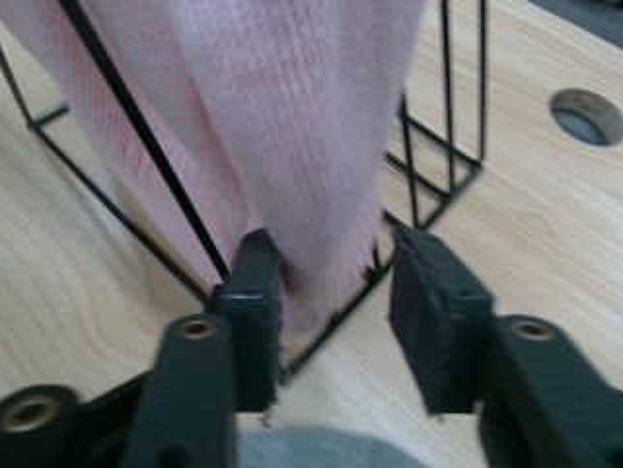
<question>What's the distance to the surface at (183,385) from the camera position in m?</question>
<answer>0.057 meters</answer>
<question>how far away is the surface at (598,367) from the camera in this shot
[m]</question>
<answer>0.190 meters</answer>
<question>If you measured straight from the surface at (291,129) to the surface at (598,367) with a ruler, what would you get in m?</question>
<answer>0.183 meters</answer>
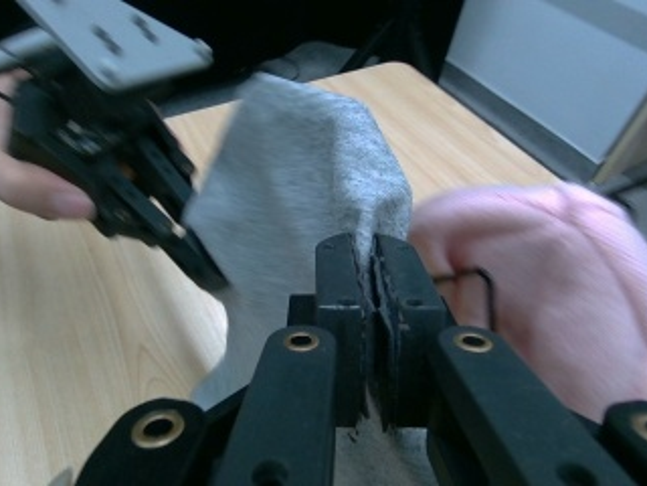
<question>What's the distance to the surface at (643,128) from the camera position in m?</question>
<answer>1.296 meters</answer>
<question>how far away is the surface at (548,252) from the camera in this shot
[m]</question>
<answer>0.167 meters</answer>
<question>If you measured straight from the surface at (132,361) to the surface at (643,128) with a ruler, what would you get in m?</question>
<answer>1.525 meters</answer>
